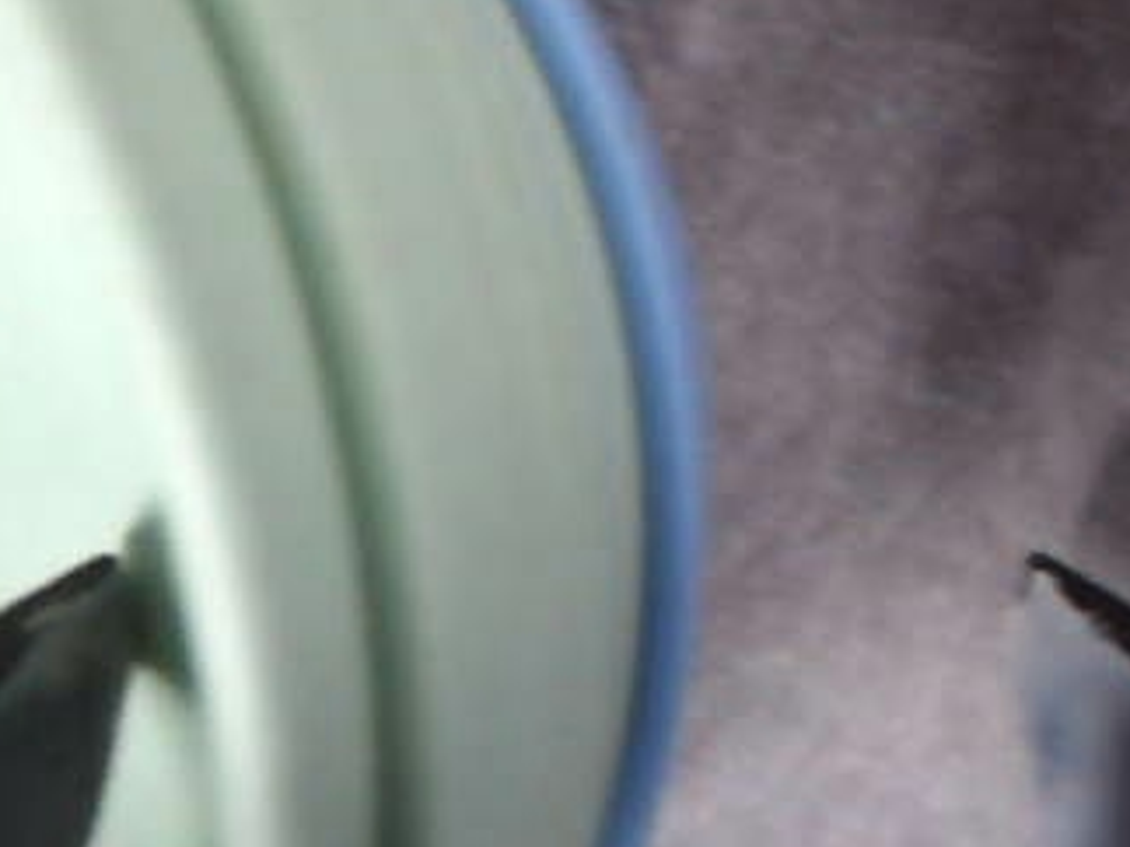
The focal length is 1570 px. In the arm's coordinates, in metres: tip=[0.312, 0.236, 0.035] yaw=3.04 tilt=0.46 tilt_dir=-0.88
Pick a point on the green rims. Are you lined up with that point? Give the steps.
Green rims: pixel (309, 337)
Where the gripper would land: (652, 545)
Error right in the picture ≈ 0.008 m (measured parallel to the ground, though from here the point appears left of the landing spot)
Error up in the picture ≈ 0.027 m
Picture right, in the arm's axes = (cos(yaw), sin(yaw)) = (cos(3.04), sin(3.04)) = (-0.995, 0.101)
Picture up, in the arm's axes = (-sin(yaw), cos(yaw)) = (-0.101, -0.995)
Move = error right × picture right + error up × picture up = 0.008 × (-0.995, 0.101) + 0.027 × (-0.101, -0.995) = (-0.011, -0.026) m
Goal = tip + move = (0.312, 0.236) + (-0.011, -0.026) = (0.301, 0.210) m
Length of the move = √((-0.011)² + (-0.026)²) = 0.028 m
Lined up (within 0.02 m)? 0.028 ≥ 0.02, so no
